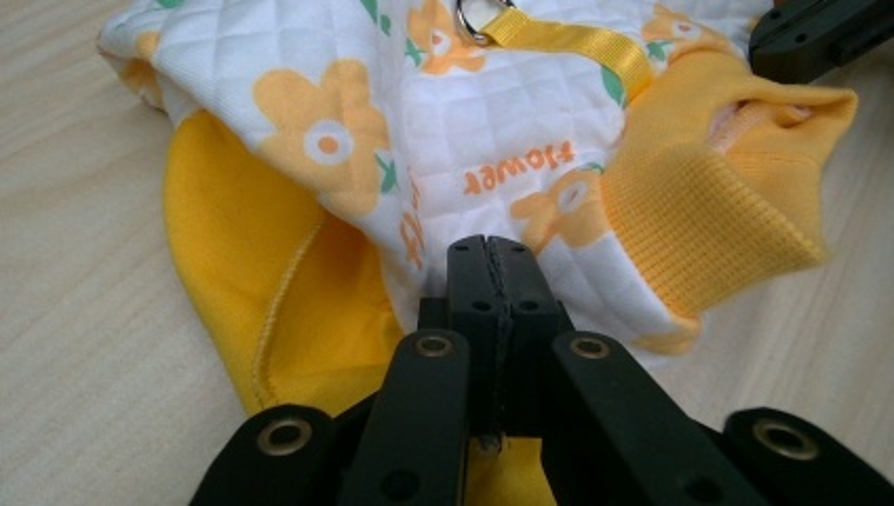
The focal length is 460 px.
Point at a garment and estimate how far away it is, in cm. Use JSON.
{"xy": [380, 140], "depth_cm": 8.1}
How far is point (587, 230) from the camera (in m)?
0.088
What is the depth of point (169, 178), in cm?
9.2
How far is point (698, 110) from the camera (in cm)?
9.9
